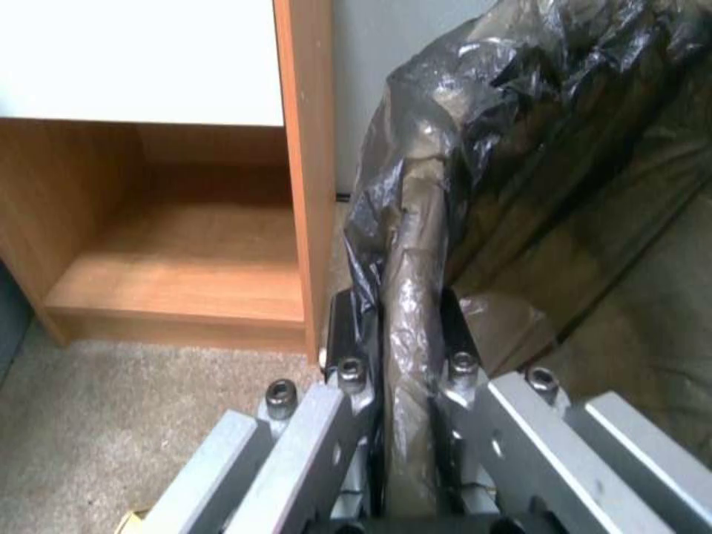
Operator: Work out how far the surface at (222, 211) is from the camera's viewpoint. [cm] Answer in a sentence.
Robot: Its depth is about 60.9 centimeters.
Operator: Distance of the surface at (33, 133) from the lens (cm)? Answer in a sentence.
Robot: It's 46.5 centimeters away.
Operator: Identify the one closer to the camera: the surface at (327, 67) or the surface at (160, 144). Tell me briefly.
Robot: The surface at (327, 67), I think.
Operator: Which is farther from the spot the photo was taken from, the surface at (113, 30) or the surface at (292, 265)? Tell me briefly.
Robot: the surface at (292, 265)
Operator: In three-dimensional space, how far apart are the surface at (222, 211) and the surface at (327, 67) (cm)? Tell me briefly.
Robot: Straight line: 26.2 centimeters.
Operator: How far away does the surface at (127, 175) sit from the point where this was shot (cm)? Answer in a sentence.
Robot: It's 63.8 centimeters away.
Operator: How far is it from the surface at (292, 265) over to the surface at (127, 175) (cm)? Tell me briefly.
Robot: Straight line: 34.6 centimeters.
